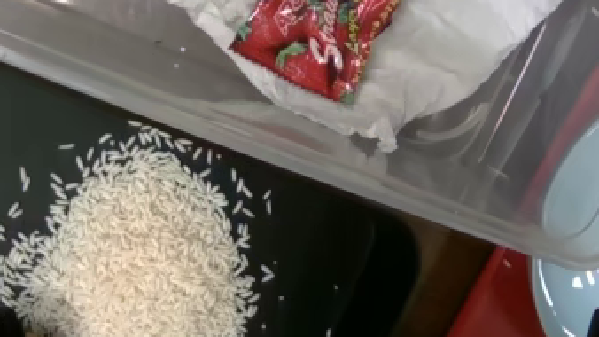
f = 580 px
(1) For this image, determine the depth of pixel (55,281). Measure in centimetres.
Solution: 27.7
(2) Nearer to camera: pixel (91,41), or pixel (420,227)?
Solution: pixel (91,41)
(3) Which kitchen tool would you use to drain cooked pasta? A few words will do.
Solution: A colander or strainer
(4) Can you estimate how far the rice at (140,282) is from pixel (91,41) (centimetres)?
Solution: 11.8
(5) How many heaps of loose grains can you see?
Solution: There is one heap of loose grains.
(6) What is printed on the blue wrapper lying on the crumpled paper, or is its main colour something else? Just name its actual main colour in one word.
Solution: Red
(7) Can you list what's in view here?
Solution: I can see a pile of white rice on a dark surface, a clear plastic container, crumpled white paper, a shiny red wrapper, and part of a pale, shiny round item on something red.
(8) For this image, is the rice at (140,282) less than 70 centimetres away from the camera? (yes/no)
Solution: Yes.
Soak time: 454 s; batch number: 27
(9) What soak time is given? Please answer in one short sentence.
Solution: The soak time is 454 s.
